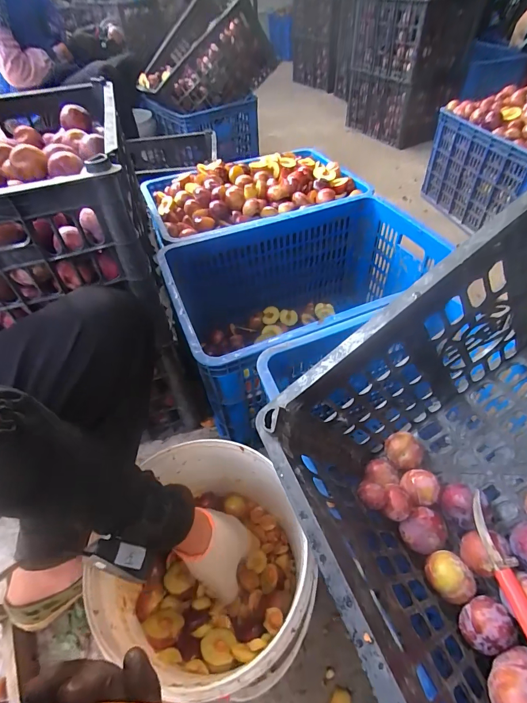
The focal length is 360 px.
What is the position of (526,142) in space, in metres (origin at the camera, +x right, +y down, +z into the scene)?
(0.746, -0.594, 1.010)

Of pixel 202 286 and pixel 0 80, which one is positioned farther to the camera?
pixel 0 80

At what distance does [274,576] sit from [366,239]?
744 millimetres

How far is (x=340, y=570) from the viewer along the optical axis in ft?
0.885

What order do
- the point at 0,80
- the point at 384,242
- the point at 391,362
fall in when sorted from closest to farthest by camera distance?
the point at 391,362, the point at 384,242, the point at 0,80

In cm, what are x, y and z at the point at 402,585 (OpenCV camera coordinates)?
(13.8, 23.2, 35.2)

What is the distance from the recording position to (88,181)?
1.265 ft

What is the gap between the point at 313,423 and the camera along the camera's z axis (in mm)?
392

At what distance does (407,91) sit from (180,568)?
199.2 centimetres

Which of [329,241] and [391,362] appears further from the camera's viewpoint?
[329,241]

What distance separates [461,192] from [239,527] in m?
1.320

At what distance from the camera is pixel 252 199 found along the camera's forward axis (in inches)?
32.52

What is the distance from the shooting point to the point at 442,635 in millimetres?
335

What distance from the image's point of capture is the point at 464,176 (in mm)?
1221

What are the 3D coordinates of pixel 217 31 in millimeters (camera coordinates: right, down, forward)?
(-171, -1192, 1326)

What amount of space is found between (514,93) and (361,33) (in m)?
1.194

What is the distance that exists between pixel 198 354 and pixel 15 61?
1294mm

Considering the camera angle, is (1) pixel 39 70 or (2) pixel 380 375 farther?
(1) pixel 39 70

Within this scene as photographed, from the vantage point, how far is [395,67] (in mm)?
1624

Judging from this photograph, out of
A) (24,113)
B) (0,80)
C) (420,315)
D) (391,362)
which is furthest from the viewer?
(0,80)

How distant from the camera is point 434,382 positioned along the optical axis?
0.452m

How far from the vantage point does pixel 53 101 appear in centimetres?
64.1

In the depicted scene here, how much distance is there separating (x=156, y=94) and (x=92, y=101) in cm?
79.8
